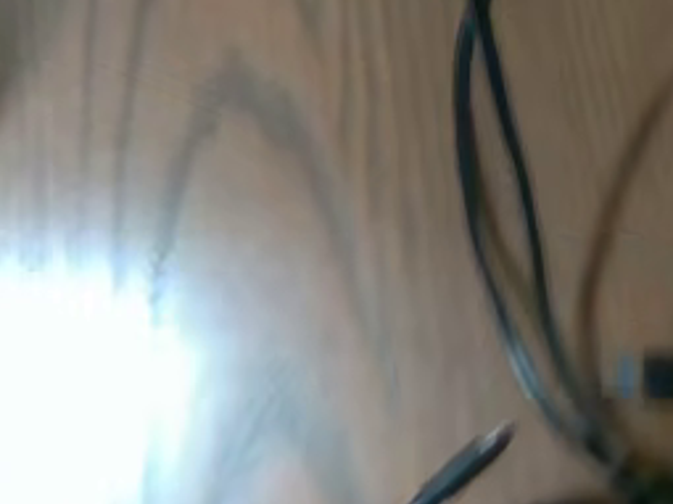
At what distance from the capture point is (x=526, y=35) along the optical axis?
294mm

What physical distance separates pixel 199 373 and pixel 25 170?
0.10 m

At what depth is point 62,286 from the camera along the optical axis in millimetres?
304

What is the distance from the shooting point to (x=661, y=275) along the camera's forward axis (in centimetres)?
27.7

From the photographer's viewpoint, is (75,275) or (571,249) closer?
(571,249)

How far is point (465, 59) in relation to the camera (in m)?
0.30

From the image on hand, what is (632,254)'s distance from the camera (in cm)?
27.9

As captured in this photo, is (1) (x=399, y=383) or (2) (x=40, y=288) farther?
(2) (x=40, y=288)

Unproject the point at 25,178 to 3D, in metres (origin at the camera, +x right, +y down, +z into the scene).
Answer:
(-0.111, -0.027, 0.311)

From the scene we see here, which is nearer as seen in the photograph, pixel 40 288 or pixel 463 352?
pixel 463 352

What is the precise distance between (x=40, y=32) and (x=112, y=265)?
93 millimetres

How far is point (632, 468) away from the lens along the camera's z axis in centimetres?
27.1

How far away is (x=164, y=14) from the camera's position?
31.3 centimetres

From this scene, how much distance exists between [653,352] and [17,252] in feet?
0.72

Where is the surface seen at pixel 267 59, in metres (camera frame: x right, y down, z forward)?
(-0.024, -0.069, 0.305)

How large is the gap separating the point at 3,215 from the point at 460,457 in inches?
7.07

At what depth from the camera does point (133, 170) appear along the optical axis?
0.31 metres

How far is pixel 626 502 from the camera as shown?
0.883 ft

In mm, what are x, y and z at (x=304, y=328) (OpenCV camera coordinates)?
(-10, 25, 290)

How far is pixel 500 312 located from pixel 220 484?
10.7 cm

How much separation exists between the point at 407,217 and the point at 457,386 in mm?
58
